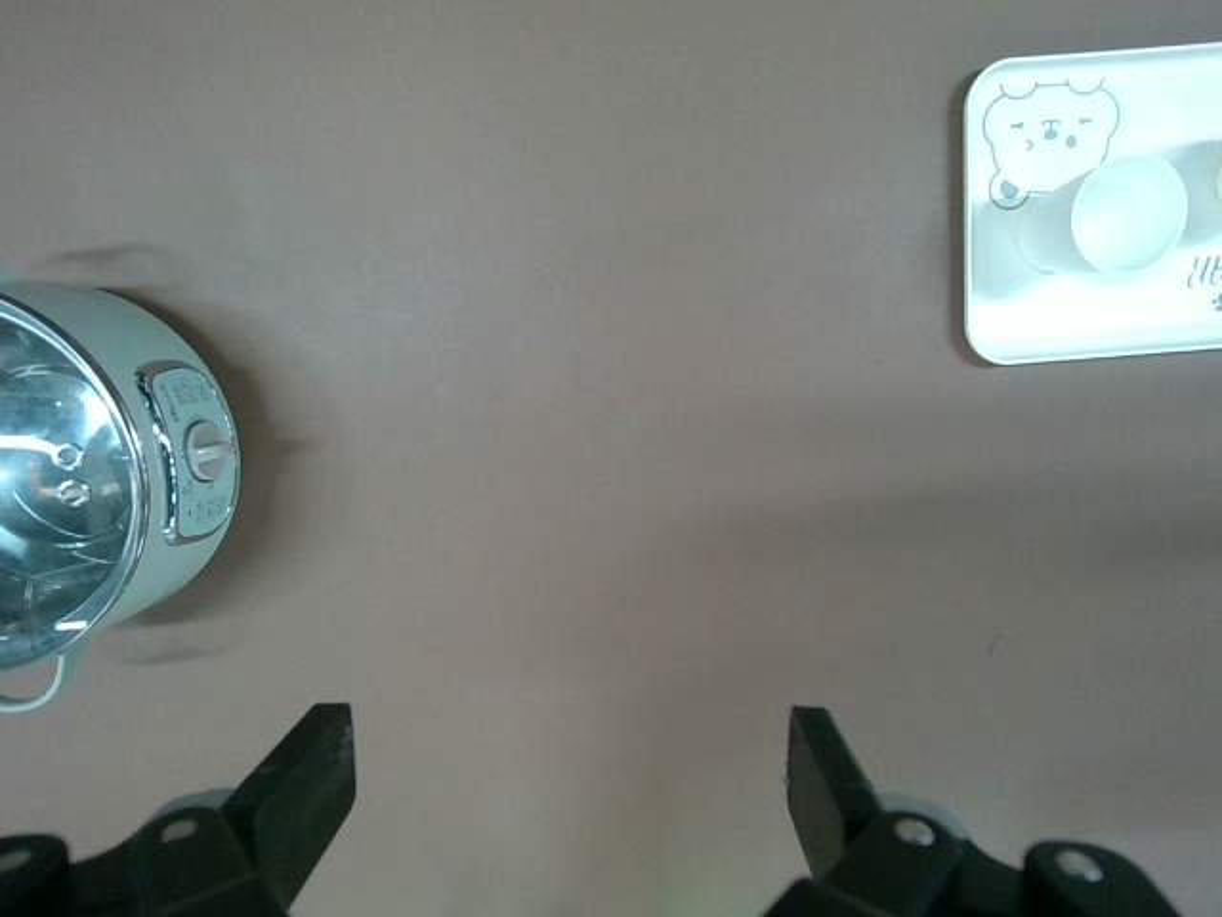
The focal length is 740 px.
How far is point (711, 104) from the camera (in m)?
0.54
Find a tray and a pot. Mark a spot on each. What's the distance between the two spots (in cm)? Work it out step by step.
Tray: pixel (1070, 331), depth: about 57.1 cm
Pot: pixel (96, 480), depth: about 51.5 cm
Gap across the image: about 72.7 cm
Depth gap = 57.1 - 51.5 = 5.6 cm
Straight-line distance = sqrt(gap across the image^2 + depth gap^2) = sqrt(72.7^2 + 5.6^2) = 72.9 cm
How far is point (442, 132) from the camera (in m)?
0.54
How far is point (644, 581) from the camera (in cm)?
59.8
